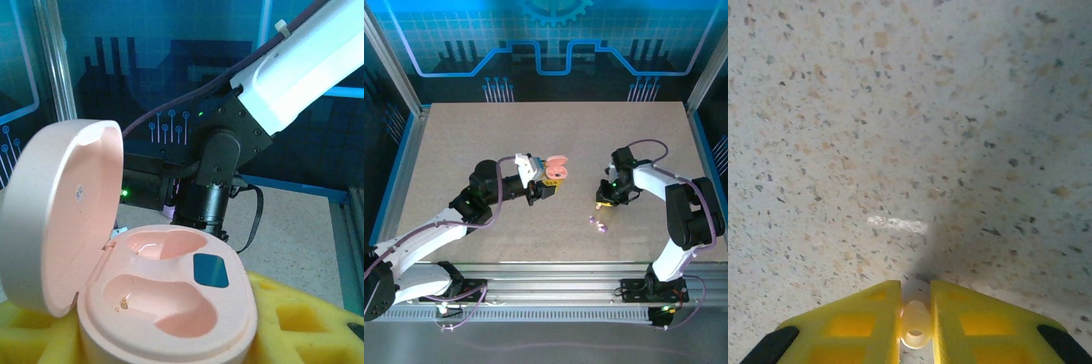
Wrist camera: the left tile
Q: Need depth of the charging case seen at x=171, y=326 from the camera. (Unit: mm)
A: Around 64 mm
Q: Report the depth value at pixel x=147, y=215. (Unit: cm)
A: Around 58.3 cm
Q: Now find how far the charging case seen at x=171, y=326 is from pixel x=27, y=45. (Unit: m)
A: Around 0.785 m
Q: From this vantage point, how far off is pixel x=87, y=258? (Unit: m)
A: Around 0.076 m
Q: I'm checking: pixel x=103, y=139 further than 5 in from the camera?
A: No
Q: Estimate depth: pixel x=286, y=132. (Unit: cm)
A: Around 65.5 cm
